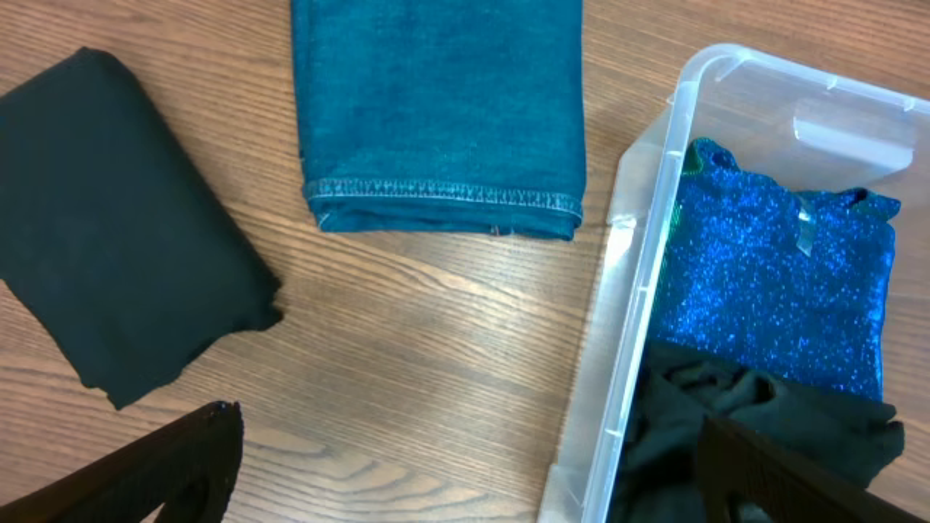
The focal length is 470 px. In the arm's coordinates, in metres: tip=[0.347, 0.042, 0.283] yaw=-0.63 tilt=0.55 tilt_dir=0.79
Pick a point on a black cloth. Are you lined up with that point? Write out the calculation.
Black cloth: at (134, 269)
Spot straight below the gripper: (432, 333)
Error right in the picture ≈ -0.210 m
Error up in the picture ≈ 0.046 m
Picture right, in the arm's axes = (cos(yaw), sin(yaw)) = (cos(-0.63), sin(-0.63)) = (0.808, -0.589)
Picture up, in the arm's axes = (-sin(yaw), cos(yaw)) = (0.589, 0.808)
Move = error right × picture right + error up × picture up = -0.210 × (0.808, -0.589) + 0.046 × (0.589, 0.808) = (-0.143, 0.161) m
Goal = tip + move = (0.347, 0.042) + (-0.143, 0.161) = (0.204, 0.203) m
Distance to move = √((-0.143)² + 0.161²) = 0.215 m
Lined up (within 0.02 m)? 0.215 ≥ 0.02, so no
